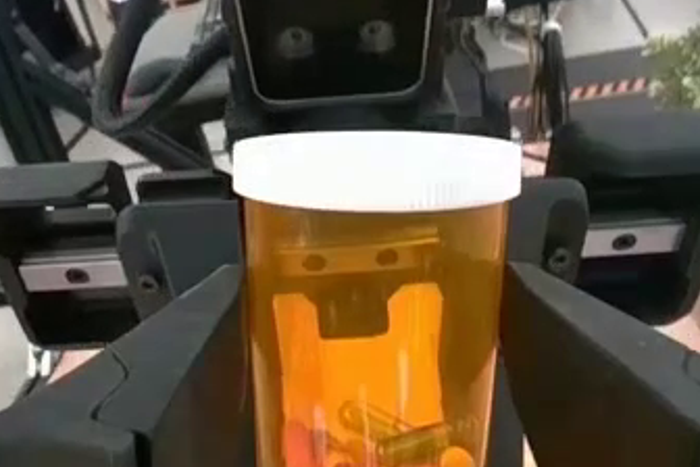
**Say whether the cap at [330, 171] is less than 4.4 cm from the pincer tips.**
yes

